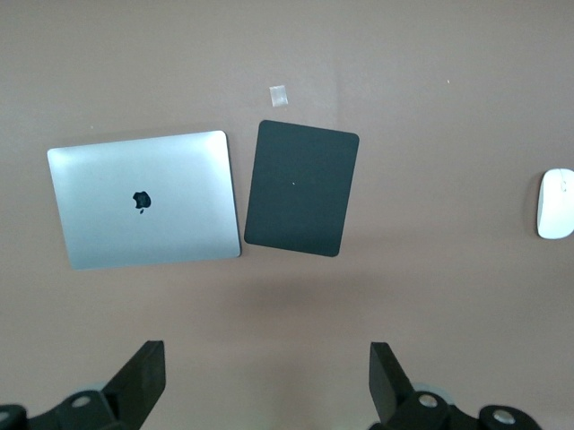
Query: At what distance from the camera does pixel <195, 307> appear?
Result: 61.9 cm
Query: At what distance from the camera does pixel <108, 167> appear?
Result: 57.1 cm
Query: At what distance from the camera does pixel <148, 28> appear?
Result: 54.1 cm
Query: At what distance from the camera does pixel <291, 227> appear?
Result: 58.5 cm
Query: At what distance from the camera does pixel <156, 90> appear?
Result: 55.6 cm
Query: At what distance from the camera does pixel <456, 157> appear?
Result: 55.6 cm
